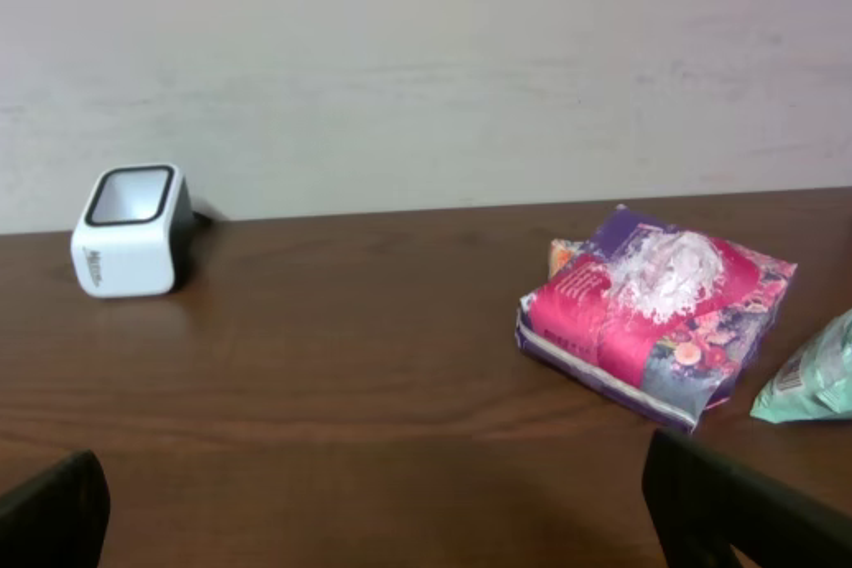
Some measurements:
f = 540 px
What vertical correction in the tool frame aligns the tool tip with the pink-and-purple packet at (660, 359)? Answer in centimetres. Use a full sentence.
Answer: For the arm to point straight at the pink-and-purple packet at (660, 359), its up/down shift in the end effector's frame is 8.6 centimetres down.
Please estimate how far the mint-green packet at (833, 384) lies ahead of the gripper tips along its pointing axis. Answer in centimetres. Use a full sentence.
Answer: The approach-axis offset between the TCP and the mint-green packet at (833, 384) is 17.2 centimetres.
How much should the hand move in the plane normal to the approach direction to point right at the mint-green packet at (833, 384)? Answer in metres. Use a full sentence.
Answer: To center the mint-green packet at (833, 384) on the tool axis, the gripper moves 0.257 metres right and 0.094 metres down.
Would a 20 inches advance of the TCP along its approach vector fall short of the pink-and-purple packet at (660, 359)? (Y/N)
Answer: N
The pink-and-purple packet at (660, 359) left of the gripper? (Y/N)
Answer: N
